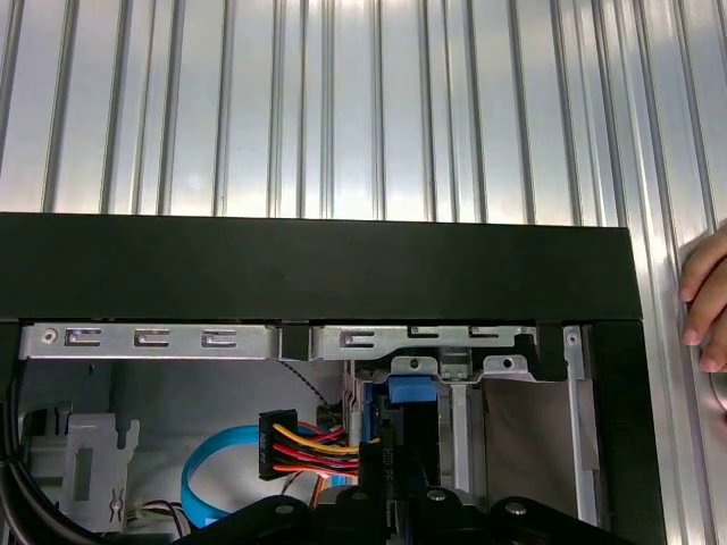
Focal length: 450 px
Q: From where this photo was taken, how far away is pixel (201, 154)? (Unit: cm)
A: 33.8 cm
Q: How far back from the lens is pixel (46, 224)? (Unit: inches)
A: 5.8 in
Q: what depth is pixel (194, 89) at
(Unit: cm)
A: 34.6 cm
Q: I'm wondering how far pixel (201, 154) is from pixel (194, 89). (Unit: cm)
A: 5.5 cm
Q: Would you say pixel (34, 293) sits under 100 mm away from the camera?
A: No
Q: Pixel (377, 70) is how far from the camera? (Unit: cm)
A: 36.5 cm
